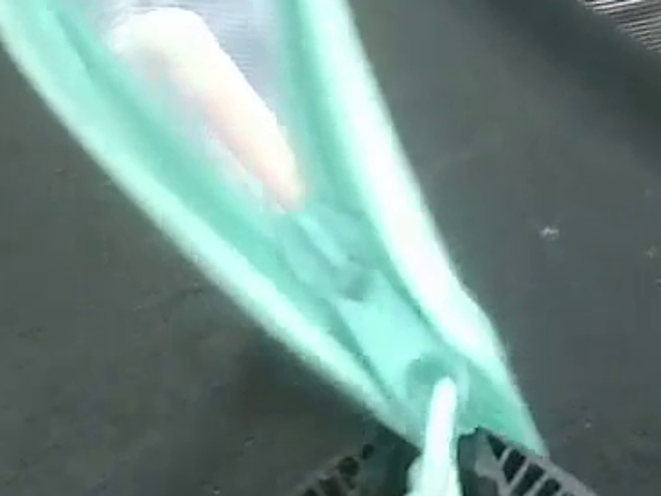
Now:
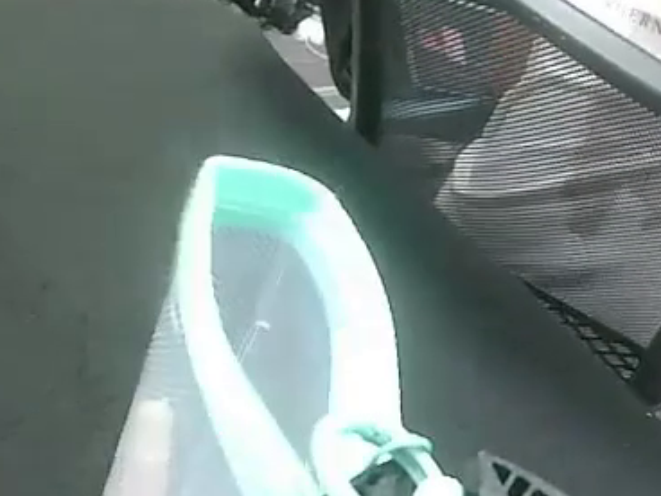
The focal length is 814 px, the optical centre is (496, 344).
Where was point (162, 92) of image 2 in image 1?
out of view
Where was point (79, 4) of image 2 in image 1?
out of view
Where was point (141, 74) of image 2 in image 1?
out of view
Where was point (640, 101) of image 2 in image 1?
out of view
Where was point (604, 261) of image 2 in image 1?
out of view
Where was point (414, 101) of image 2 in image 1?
out of view
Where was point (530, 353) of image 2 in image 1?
out of view
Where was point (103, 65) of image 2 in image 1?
out of view
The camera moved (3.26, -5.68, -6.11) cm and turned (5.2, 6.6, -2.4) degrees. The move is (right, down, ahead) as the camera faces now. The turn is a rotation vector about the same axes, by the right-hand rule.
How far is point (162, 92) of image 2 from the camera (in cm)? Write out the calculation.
Match in image 1: out of view, so can't triangulate
Depth ≈ 57.0 cm
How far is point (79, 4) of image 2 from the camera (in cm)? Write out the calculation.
Match in image 1: out of view, so can't triangulate
Depth ≈ 60.6 cm
